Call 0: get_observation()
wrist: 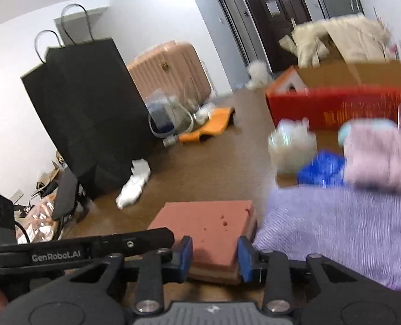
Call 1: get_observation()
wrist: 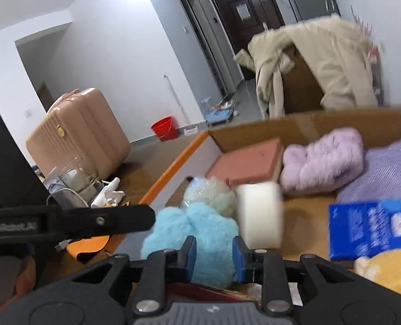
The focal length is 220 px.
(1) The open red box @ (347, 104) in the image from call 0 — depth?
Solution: 10.4 inches.
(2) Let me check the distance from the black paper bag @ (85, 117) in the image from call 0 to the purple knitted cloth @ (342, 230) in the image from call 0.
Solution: 16.5 inches.
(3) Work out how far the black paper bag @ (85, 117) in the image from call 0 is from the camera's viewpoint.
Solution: 14.5 inches.
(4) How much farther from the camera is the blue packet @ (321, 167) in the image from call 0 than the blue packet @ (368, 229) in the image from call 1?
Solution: 3.0 inches.
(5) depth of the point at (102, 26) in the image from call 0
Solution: 118.2 inches.
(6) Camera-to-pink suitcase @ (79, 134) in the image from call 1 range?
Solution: 18.0 inches.
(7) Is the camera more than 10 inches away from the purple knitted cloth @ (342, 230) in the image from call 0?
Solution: No.
